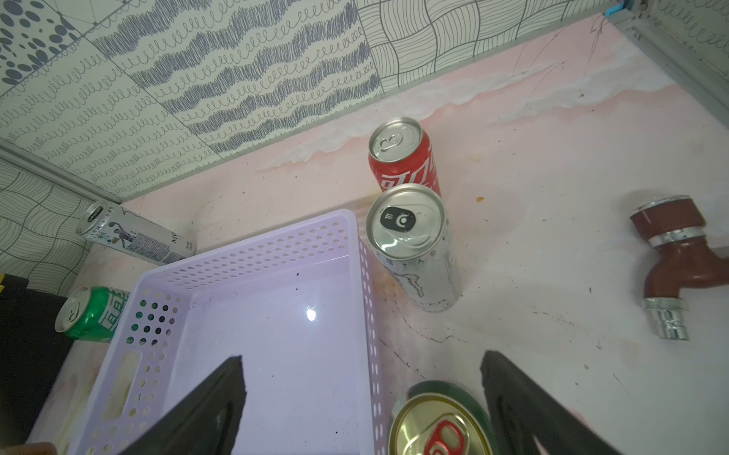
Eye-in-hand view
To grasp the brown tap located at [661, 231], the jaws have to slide right.
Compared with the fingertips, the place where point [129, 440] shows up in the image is lower.
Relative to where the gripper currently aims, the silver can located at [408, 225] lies 30 mm right and 12 mm up.
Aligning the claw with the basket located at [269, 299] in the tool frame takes 131 mm left and 163 mm down.
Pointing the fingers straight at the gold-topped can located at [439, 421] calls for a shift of 42 mm right and 67 mm down.
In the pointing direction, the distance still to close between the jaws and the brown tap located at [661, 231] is 125 mm.
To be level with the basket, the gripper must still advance 214 mm.
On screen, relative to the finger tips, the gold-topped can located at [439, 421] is lower.
